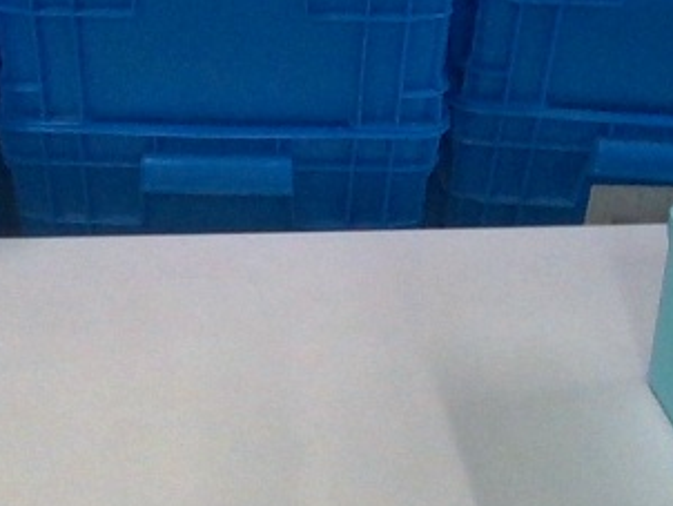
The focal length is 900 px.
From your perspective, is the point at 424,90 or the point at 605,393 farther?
the point at 424,90

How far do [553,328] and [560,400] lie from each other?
0.195ft

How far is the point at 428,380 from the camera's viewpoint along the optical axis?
486 millimetres

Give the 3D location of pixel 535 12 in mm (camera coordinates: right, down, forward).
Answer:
(135, -165, 620)

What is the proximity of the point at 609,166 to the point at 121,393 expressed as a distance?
0.393 m

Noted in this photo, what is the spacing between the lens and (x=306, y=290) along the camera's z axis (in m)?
0.544

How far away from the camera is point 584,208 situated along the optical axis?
70.6cm

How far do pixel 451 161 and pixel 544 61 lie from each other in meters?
0.101

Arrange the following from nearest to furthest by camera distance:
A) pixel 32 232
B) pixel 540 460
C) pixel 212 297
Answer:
pixel 540 460 < pixel 212 297 < pixel 32 232

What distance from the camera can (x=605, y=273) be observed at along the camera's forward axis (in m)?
0.579

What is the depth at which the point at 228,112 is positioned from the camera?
60.1 centimetres

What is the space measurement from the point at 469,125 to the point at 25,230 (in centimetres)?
33.3

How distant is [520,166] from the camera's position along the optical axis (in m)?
0.681

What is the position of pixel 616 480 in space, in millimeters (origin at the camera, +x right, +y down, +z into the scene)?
(128, 105, 436)

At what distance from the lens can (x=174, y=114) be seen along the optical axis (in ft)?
1.966

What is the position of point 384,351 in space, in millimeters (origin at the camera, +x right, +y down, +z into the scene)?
(26, 54, 504)

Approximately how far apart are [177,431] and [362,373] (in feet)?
0.342

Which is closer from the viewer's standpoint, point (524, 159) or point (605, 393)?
point (605, 393)

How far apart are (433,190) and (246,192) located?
17.3cm

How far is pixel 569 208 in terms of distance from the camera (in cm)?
70.5

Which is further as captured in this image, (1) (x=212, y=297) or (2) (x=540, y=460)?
(1) (x=212, y=297)

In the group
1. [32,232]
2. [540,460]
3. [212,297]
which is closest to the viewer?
[540,460]

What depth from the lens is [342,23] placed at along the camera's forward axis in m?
0.571
